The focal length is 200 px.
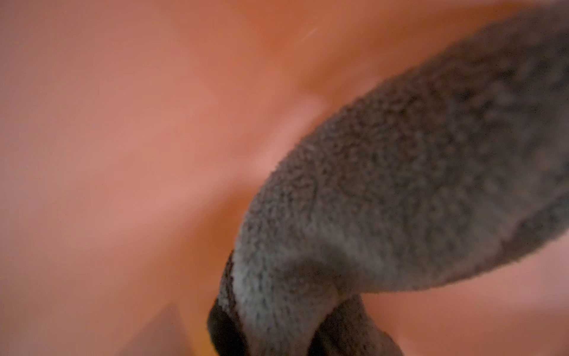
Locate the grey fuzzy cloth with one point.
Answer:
(400,184)

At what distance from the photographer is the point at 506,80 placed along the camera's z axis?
2.70 inches

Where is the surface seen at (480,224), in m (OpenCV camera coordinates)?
(0.069, 0.015, 0.069)

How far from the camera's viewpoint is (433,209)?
0.238 ft

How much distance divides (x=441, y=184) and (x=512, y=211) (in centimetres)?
2.3

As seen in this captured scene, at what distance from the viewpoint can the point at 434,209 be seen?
7.2 cm

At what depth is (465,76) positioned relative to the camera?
0.248ft

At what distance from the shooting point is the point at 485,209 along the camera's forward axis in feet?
0.226

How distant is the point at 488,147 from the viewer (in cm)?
6.8

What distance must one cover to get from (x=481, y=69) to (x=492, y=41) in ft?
0.035

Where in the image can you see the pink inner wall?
(138, 138)

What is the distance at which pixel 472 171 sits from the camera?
7.0 centimetres

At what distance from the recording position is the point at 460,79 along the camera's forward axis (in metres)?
0.076

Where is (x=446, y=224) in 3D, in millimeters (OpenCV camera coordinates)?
(58, 16, 71)

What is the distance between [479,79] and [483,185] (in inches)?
1.43
